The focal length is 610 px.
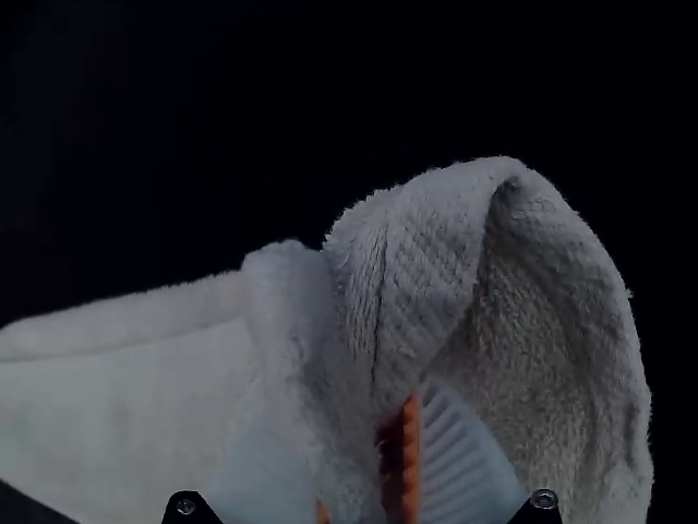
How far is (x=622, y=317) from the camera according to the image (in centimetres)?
13.4
